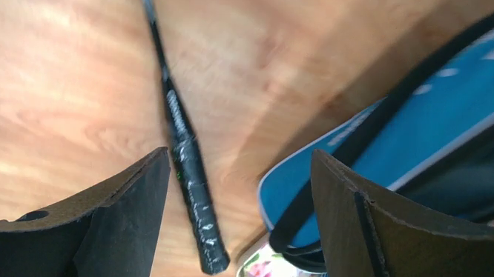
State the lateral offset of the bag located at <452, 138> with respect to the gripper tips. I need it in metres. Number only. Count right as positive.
+0.140
